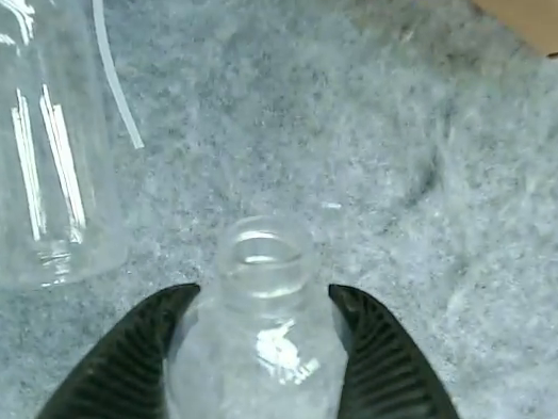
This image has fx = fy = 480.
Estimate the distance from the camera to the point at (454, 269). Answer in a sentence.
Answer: In this image, the depth of the point at (454, 269) is roughly 185 millimeters.
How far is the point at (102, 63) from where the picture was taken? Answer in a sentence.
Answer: Seen from the camera, the point at (102, 63) lies at a depth of 168 millimeters.
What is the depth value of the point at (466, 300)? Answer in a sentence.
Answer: The point at (466, 300) appears at a camera distance of 188 millimeters.
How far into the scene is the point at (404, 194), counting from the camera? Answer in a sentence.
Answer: From where the picture was taken, the point at (404, 194) is about 180 millimeters away.
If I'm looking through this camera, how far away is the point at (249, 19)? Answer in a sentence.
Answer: In this image, the depth of the point at (249, 19) is roughly 168 millimeters.
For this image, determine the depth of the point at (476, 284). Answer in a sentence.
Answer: Relative to the camera, the point at (476, 284) sits at a depth of 186 millimeters.
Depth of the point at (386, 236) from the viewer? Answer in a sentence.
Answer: The point at (386, 236) is at a depth of 182 millimeters.
